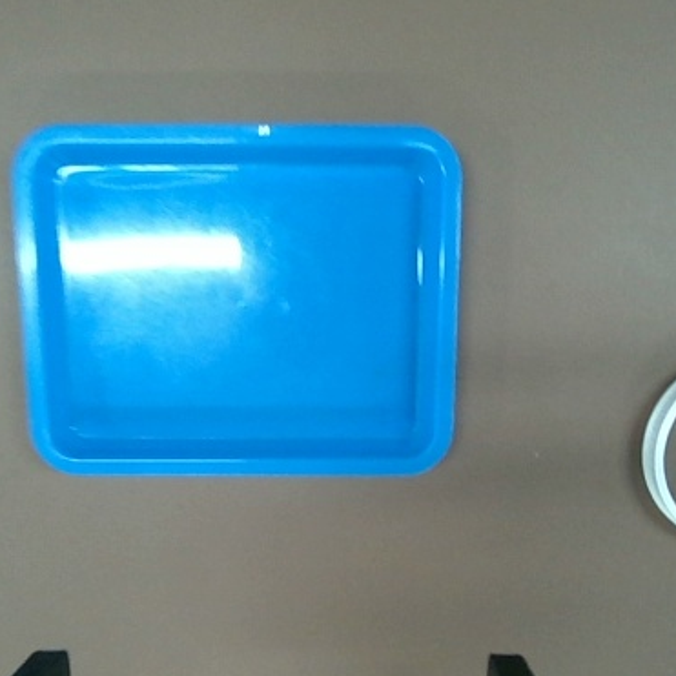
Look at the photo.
Input: Please report the distance between the lens and the blue tray at (x=241, y=286).
Output: 56.5 centimeters
Input: need width of the blue tray at (x=241, y=286)
Output: 33.5 centimeters
